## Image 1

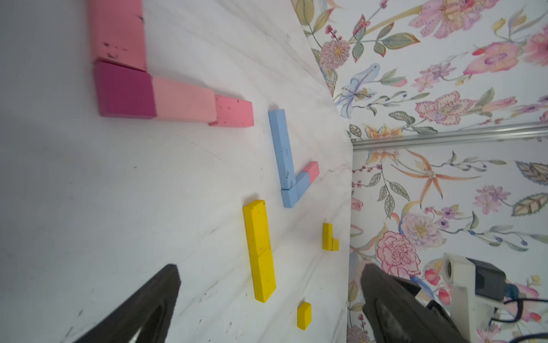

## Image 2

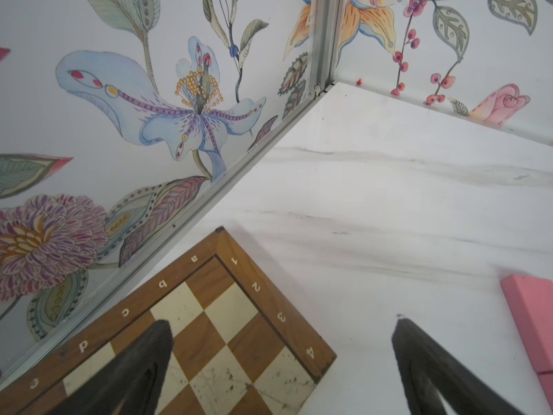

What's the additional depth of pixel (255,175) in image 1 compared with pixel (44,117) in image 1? 15.6 cm.
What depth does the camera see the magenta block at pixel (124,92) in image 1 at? Approximately 12.8 cm.
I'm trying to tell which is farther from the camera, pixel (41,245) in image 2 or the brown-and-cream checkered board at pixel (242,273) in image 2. It's pixel (41,245) in image 2.
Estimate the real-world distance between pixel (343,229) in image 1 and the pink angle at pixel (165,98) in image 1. Roughly 64.1 cm.
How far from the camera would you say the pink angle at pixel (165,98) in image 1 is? 15.1 cm or so.
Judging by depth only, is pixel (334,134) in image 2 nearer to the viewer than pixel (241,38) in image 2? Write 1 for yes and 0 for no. 0
